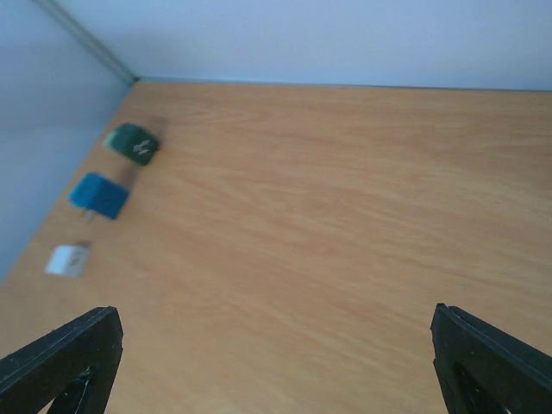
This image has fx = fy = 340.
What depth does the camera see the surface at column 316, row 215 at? Approx. 40 centimeters.
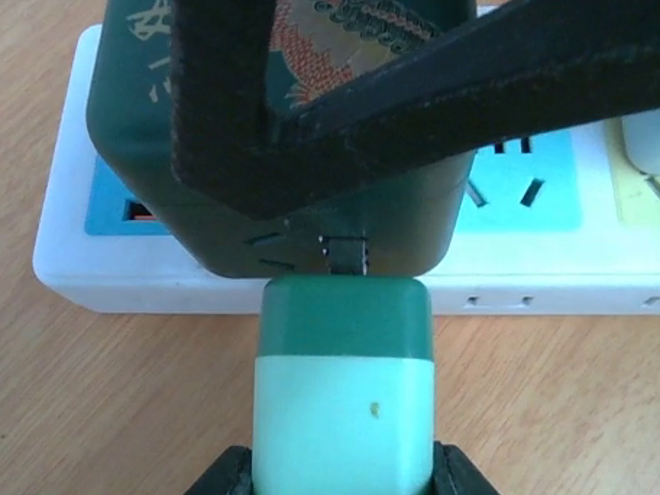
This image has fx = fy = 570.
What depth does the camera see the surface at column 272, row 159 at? Approx. 7 centimeters.
